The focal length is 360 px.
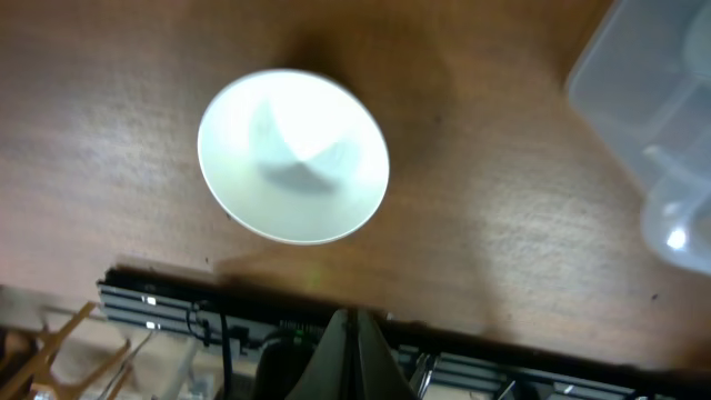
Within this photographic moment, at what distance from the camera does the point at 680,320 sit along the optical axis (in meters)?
0.329

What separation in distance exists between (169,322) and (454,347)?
0.296 metres

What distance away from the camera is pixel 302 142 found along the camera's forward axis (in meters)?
0.262

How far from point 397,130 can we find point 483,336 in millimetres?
241

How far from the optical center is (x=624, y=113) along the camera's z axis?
0.762 feet

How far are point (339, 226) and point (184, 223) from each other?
151mm

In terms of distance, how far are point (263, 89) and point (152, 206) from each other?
0.157 m

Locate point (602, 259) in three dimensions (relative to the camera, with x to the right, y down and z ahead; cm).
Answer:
(20.6, 4.9, 29.9)

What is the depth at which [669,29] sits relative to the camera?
0.204 meters

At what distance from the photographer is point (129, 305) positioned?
0.364m

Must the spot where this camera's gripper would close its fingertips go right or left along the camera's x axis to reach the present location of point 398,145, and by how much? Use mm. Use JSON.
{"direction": "right", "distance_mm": 31}

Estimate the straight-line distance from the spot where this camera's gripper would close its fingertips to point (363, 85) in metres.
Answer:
0.180

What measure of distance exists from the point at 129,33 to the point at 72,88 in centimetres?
6.7

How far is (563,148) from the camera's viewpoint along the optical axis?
25.0cm

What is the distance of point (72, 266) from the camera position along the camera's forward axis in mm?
362

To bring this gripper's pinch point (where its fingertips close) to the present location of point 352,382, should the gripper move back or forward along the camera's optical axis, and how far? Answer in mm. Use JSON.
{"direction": "back", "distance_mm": 27}

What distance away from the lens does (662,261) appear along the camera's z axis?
29.5cm

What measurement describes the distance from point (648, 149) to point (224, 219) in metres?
0.324

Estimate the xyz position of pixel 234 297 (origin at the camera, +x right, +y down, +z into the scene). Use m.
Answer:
(-0.124, 0.098, 0.365)

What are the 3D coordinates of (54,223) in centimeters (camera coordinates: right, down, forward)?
(-28.0, 2.1, 33.1)

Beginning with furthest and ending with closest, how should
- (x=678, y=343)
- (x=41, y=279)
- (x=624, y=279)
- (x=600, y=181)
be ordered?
(x=41, y=279)
(x=678, y=343)
(x=624, y=279)
(x=600, y=181)

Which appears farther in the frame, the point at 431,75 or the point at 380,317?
the point at 380,317

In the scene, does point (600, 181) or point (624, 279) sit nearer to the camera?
point (600, 181)

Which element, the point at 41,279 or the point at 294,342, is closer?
the point at 294,342

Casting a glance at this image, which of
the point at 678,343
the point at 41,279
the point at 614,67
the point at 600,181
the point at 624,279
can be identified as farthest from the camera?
the point at 41,279

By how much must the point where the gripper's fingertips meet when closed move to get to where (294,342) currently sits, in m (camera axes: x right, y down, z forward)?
(-0.056, 0.096, 0.235)

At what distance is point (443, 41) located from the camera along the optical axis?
0.219 meters
